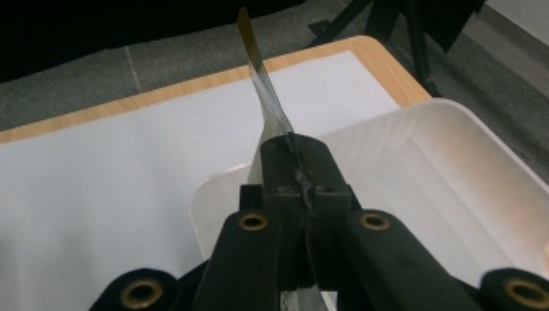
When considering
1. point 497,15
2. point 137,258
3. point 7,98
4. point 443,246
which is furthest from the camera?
point 497,15

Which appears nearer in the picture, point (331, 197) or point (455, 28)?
point (331, 197)

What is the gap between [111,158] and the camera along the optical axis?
349 mm

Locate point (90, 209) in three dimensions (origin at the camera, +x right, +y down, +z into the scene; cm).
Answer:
(-16.9, 4.9, 31.8)

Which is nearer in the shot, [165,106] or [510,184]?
[510,184]

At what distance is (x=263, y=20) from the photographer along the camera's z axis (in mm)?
1398

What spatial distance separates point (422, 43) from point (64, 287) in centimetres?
128.4

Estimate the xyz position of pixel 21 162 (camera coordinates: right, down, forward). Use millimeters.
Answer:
(-253, 7, 342)

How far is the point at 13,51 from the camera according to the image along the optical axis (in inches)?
42.49

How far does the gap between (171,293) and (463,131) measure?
0.29 m

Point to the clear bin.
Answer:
(437, 186)

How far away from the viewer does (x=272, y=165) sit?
0.10 meters

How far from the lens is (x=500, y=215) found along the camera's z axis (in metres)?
0.28

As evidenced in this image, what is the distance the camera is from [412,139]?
311 mm

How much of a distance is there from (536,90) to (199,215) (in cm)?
153.8

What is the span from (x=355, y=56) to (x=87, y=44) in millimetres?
1046

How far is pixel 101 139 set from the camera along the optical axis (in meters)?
0.36

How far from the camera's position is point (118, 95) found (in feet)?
3.76
